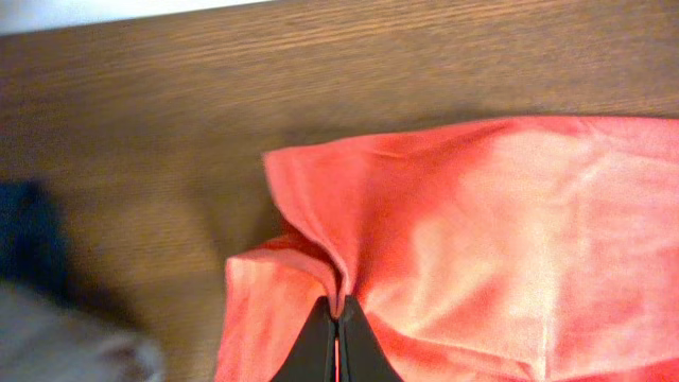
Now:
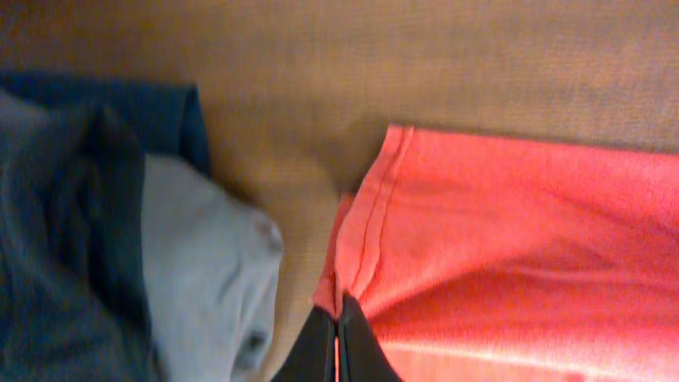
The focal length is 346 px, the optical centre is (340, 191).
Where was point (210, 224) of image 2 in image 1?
[35, 368]
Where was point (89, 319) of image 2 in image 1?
out of view
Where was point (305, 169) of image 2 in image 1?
[186, 262]
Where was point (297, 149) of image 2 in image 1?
[176, 240]
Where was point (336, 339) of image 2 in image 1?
on the gripper
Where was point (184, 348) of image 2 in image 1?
out of view
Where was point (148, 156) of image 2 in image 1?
out of view
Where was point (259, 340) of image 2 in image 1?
out of view
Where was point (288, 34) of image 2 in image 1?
[157, 113]
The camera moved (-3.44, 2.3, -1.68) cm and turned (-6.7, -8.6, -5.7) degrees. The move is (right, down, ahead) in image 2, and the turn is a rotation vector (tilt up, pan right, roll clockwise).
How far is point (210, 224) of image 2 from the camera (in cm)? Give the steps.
In image 1: (35, 368)
Lens distortion: small
Without the rotation = (35, 368) rotated by (6.7, 8.6, 5.7) degrees = (116, 280)
Shift in x = 116 − 210 = -94 px
Pixels from centre = 116 − 340 = -224 px
Depth = (focal length × move right − pixels from centre × move ahead) / shift = (346 × (-3.44) − (-224) × (-1.68)) / (-94) = (-1190.24 − 376.32) / (-94) = -1566.56 / (-94) = 16.7 cm
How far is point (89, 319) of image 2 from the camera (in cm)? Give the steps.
In image 1: out of view, so can't triangulate
Depth ≈ 12.1 cm
